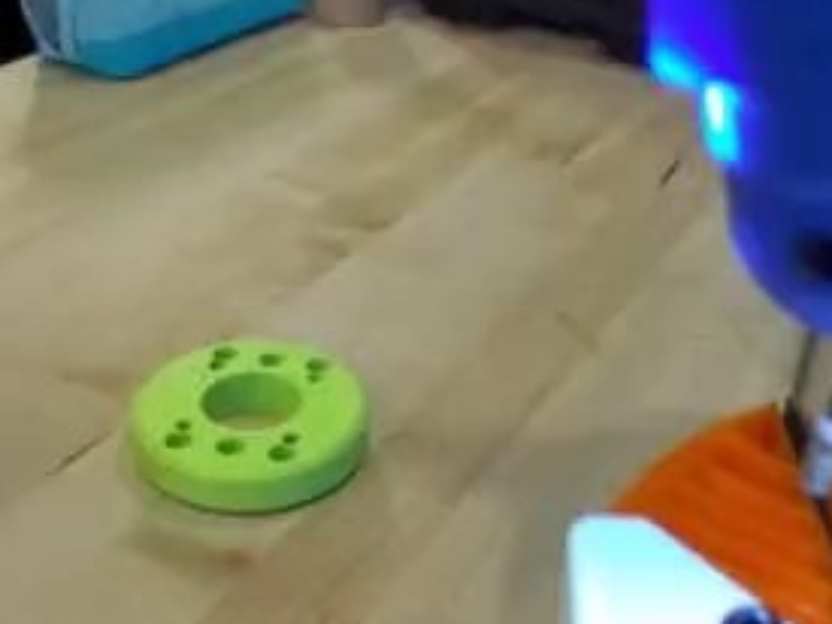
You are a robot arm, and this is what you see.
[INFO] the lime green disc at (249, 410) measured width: 9 centimeters
